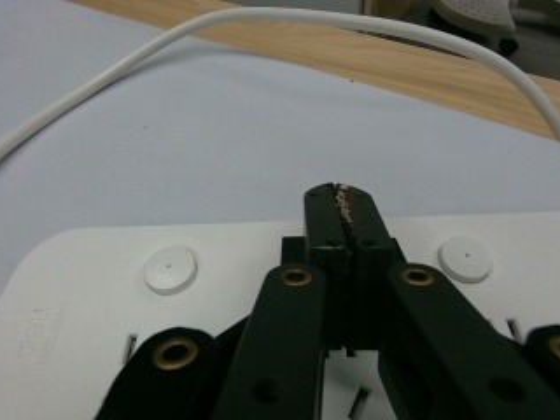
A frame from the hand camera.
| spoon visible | no |
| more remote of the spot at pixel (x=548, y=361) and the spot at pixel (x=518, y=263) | the spot at pixel (x=518, y=263) |
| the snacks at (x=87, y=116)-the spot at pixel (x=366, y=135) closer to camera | not in this picture |
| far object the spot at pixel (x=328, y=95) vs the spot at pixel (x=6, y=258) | the spot at pixel (x=328, y=95) |
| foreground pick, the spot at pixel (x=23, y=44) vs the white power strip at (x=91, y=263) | the white power strip at (x=91, y=263) |
